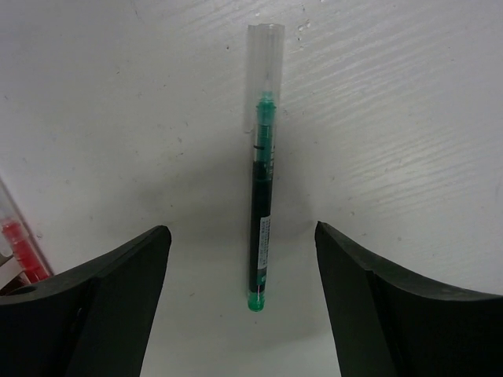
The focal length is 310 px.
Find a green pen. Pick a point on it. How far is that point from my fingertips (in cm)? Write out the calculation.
Where the fingertips would meet: pixel (242, 230), depth ≈ 14.9 cm
Green pen: pixel (266, 37), depth ≈ 12.9 cm
Forward = object depth - fingertip depth = 12.9 - 14.9 = -2.0 cm
Right of the fingertips ≈ 1.1 cm
Down from the fingertips ≈ -8.3 cm
Distance = sqrt(forward^2 + right^2 + down^2) = sqrt((-2.0)^2 + 1.1^2 + (-8.3)^2) = 8.6 cm
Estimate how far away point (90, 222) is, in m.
0.162
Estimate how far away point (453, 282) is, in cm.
17.1
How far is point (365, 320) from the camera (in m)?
0.083
